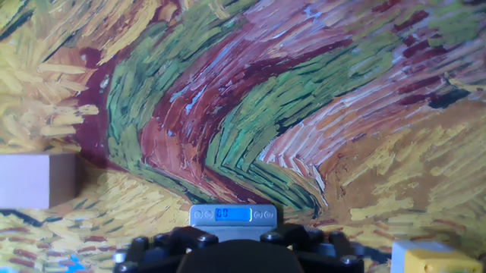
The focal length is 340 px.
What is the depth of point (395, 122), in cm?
42.7
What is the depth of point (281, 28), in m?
0.43
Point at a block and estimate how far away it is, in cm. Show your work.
Location: (38, 174)
Endpoints: (37, 153), (37, 208)
Size in the image = 208 − 153 = 55 px
Physical size ≈ 5.9 cm
Depth = focal length × physical size ÷ size in the image = 340 × 5.9 ÷ 55 = 36.5 cm
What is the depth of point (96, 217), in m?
0.42
